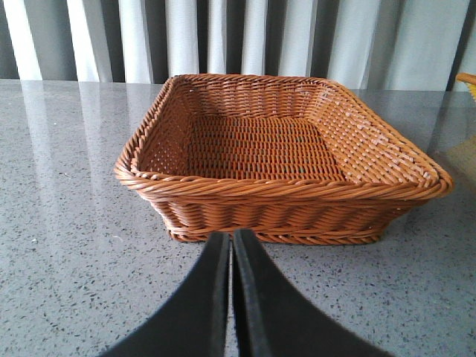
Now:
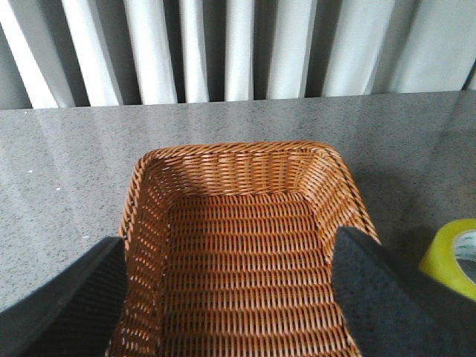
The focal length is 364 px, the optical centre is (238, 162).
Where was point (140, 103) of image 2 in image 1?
hidden
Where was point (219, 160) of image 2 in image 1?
[237, 87]
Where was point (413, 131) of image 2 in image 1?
[404, 105]
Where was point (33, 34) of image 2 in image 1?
[90, 14]
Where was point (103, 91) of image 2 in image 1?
[138, 69]
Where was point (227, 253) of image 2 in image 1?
[241, 141]
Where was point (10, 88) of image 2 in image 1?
[61, 64]
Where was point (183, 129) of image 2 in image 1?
hidden
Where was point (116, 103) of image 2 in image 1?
[148, 81]
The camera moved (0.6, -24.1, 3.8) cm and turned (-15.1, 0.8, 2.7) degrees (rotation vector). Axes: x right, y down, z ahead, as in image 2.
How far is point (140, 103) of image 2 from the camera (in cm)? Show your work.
Same point in image 1: hidden, so can't triangulate
Estimated depth ≈ 68.5 cm
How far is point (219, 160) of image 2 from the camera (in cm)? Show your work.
Same point in image 1: (237, 87)
Lens distortion: small
Corrected for the turn = (237, 87) rotated by (15.1, -0.8, -2.7) degrees = (225, -21)
Parallax in y = -21 - 160 = -181 px
Pixels from centre = -21 - 162 = -183 px
Depth = (focal length · move down - pixels from centre · move ahead) / parallax = (364 · (-24.1) - (-183) · 3.8) / (-181) = (-8772.4 - (-695.4)) / (-181) = -8077 / (-181) = 44.6 cm
